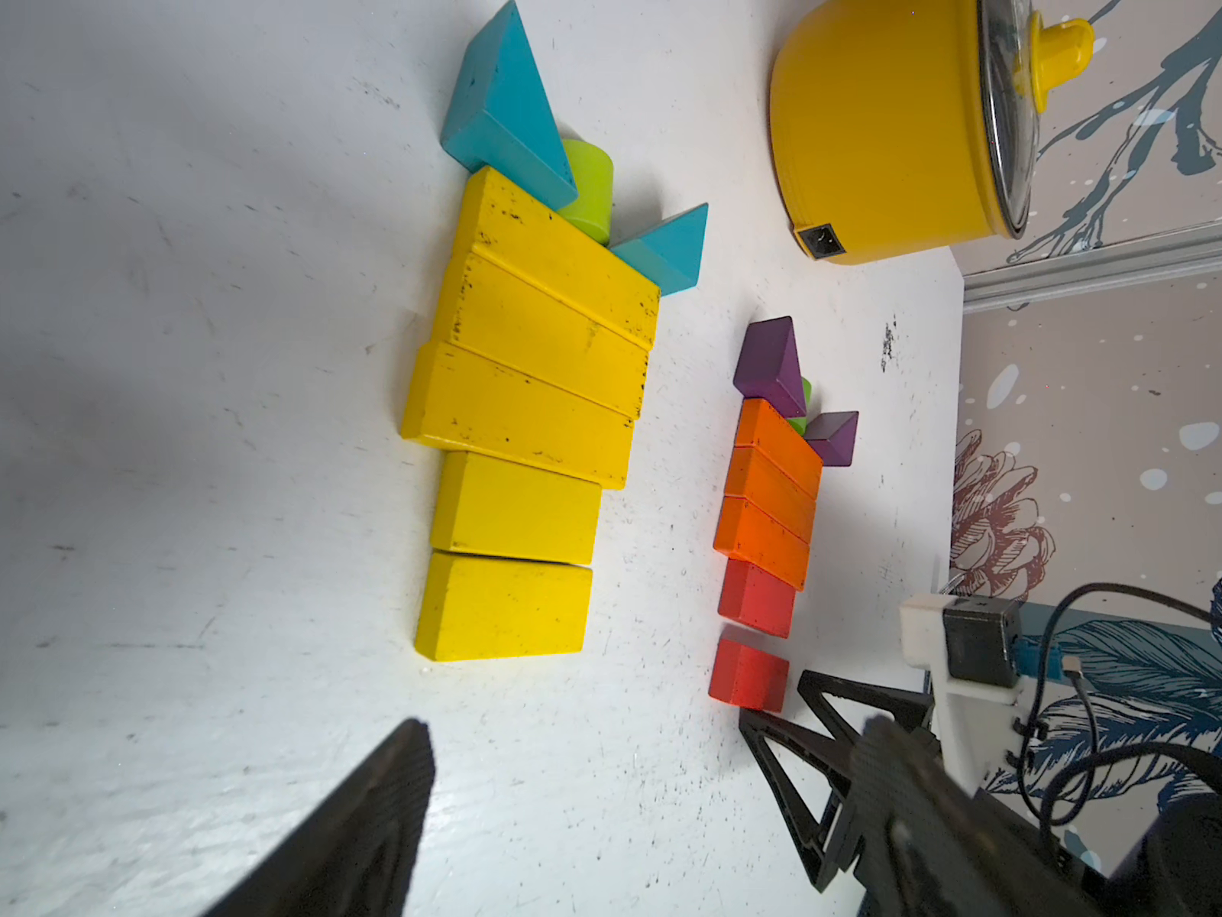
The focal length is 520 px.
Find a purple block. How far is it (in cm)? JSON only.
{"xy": [764, 377], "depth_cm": 29.2}
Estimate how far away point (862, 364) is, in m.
0.457
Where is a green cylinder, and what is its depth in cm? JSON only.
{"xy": [592, 163], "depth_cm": 20.4}
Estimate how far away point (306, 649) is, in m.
0.145
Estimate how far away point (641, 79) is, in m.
0.250
